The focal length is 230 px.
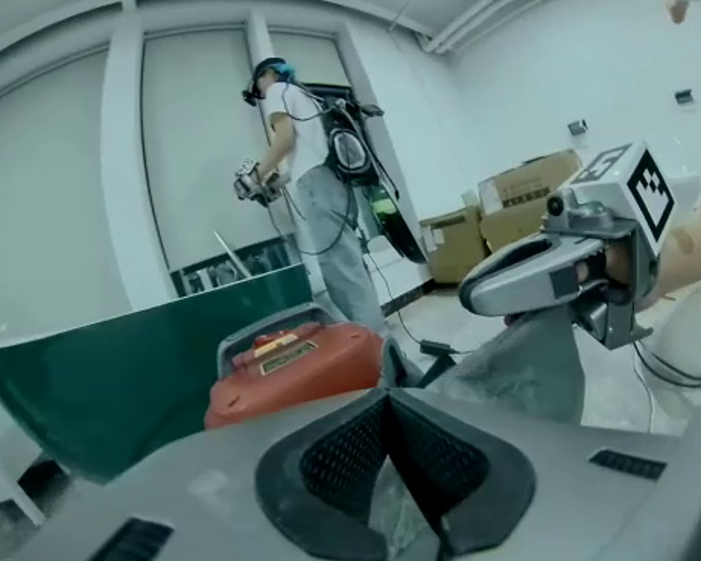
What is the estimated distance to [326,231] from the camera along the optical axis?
3.002 feet

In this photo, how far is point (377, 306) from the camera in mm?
999

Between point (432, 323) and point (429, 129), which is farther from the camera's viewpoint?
point (429, 129)

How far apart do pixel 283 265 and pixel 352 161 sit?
82.2 cm

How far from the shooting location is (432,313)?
129.5 centimetres

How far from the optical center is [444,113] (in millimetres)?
1918

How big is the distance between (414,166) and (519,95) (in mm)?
1590

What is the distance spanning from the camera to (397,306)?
1573 millimetres

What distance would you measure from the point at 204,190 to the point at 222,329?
3.493 ft

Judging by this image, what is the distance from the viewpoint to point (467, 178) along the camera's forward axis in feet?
6.492

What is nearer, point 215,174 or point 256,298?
point 256,298

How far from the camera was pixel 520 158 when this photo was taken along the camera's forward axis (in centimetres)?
187.8

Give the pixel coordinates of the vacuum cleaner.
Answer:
[295,370]

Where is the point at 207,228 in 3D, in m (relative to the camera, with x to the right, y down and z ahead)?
(-0.836, -0.295, 1.237)

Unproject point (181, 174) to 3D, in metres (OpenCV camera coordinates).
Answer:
(-1.013, -0.616, 1.156)

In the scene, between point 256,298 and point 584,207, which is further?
point 256,298

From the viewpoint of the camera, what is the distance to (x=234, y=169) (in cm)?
130.2

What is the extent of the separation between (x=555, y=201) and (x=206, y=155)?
166.6 cm
